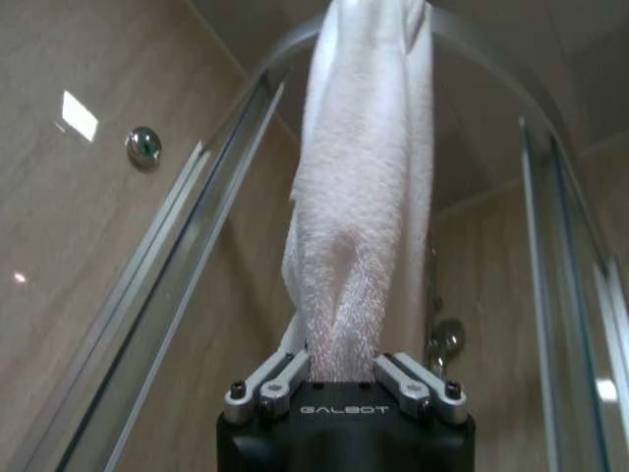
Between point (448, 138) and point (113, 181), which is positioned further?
point (448, 138)

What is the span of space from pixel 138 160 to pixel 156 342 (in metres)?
0.617

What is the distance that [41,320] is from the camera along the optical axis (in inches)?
28.54

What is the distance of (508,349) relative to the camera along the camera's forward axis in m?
0.934

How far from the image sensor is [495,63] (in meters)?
0.616

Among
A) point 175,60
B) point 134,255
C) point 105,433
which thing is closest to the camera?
point 105,433

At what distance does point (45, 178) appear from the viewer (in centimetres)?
78.2

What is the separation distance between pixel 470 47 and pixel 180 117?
34.07 inches

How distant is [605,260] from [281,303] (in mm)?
952

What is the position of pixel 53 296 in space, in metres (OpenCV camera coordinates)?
(-0.617, 0.098, 0.747)

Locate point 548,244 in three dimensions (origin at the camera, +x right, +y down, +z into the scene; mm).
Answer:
(404, 5, 547)

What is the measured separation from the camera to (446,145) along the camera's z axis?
45.19 inches

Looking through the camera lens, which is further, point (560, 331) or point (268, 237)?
point (268, 237)

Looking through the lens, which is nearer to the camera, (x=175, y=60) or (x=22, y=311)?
(x=22, y=311)

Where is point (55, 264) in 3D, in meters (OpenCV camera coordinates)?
(-0.624, 0.042, 0.761)

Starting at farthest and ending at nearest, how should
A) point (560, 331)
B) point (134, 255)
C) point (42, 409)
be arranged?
point (134, 255) → point (42, 409) → point (560, 331)

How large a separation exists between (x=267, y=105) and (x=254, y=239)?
0.483 meters

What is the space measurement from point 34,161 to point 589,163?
1569 mm

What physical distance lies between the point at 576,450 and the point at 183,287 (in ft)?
1.860

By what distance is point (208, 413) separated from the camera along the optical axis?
0.925 metres

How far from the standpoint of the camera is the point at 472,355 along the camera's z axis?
3.283ft

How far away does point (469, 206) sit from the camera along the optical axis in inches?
50.03

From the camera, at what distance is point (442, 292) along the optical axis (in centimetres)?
117.9
